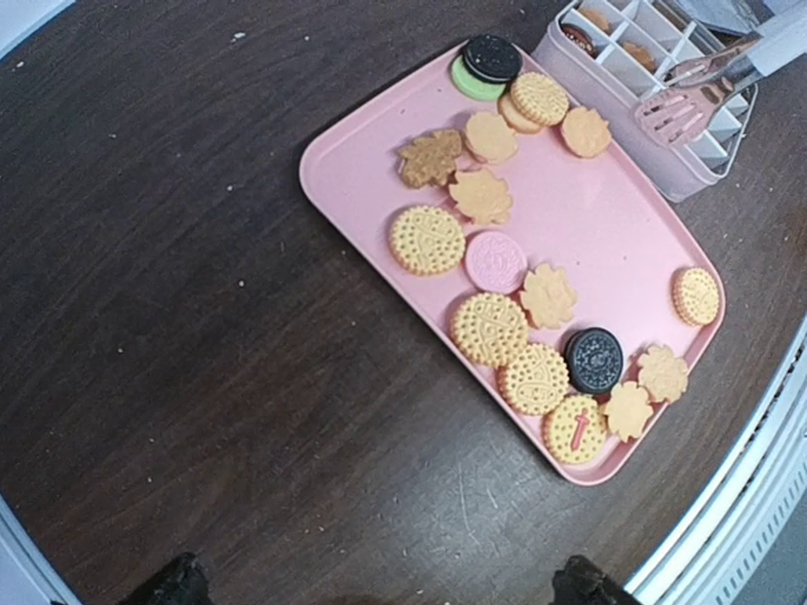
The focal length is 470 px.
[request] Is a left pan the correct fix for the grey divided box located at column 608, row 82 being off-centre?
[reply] No.
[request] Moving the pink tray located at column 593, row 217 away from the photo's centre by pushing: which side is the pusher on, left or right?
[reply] Left.
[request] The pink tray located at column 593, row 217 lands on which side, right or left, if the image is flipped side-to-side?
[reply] Left.
